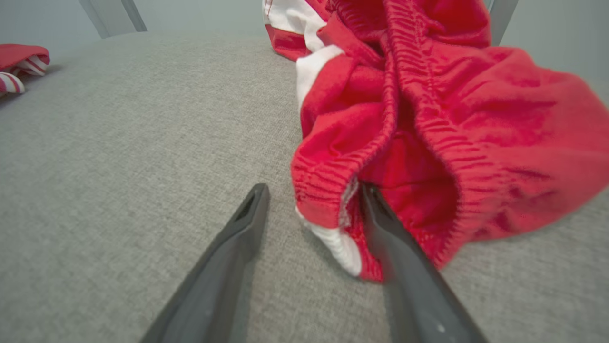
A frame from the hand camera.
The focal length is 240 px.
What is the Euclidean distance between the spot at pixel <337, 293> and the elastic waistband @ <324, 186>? 1.4 inches
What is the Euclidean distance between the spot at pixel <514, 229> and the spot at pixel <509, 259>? 0.4 inches
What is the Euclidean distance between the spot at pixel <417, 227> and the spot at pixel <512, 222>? 1.2 inches
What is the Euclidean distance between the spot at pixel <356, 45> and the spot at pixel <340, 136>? 2.4 inches
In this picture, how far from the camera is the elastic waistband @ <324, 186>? 2.8 inches
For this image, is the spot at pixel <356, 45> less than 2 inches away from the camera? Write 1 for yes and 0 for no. 0
